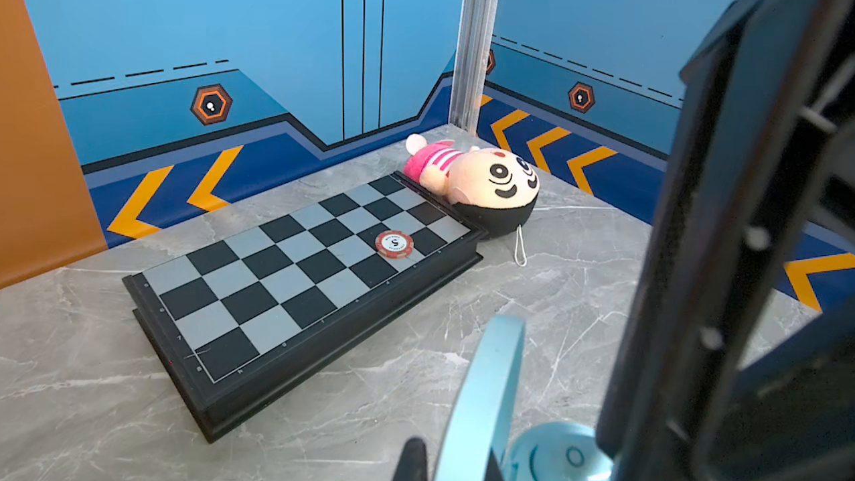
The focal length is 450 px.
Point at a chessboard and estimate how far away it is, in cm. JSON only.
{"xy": [264, 303], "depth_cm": 38.8}
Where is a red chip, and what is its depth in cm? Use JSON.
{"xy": [394, 244], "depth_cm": 47.1}
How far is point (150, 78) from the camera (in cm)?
46.3
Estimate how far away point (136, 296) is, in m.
0.377
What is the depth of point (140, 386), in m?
0.355
